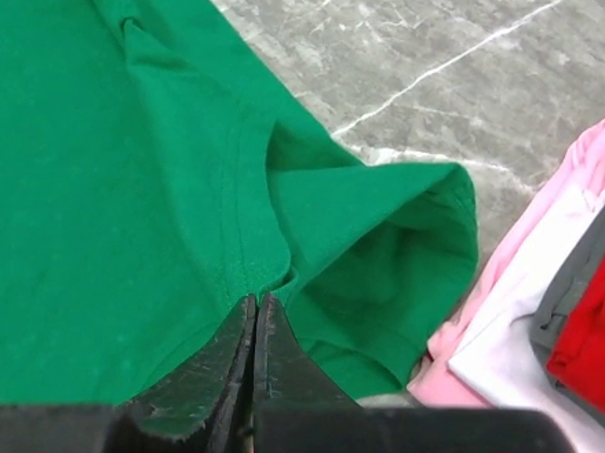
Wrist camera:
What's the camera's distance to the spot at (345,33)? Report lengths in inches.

13.4 inches

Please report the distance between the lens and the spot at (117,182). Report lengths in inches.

11.7 inches

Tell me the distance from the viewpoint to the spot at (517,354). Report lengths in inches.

11.2 inches

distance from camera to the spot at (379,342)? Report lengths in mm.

288 millimetres

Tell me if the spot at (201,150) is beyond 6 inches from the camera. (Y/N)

Y

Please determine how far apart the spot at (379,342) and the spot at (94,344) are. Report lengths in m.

0.151 metres

